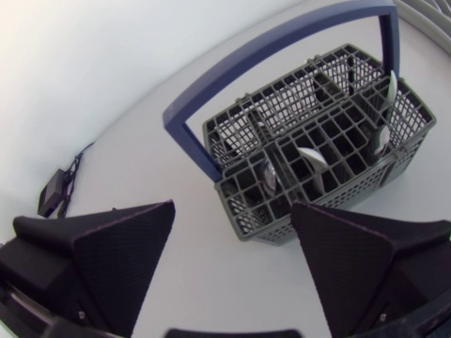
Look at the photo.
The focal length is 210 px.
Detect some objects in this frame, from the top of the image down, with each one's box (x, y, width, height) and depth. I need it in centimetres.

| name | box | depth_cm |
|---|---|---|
| gray cutlery basket | [203, 45, 232, 200] | 18.6 |
| metal spoon | [381, 71, 16, 50] | 15.2 |
| metal spoon | [367, 126, 24, 38] | 14.1 |
| black power adapter | [38, 143, 56, 75] | 58.2 |
| metal spoon | [297, 147, 32, 47] | 15.8 |
| metal spoon | [260, 158, 18, 40] | 18.1 |

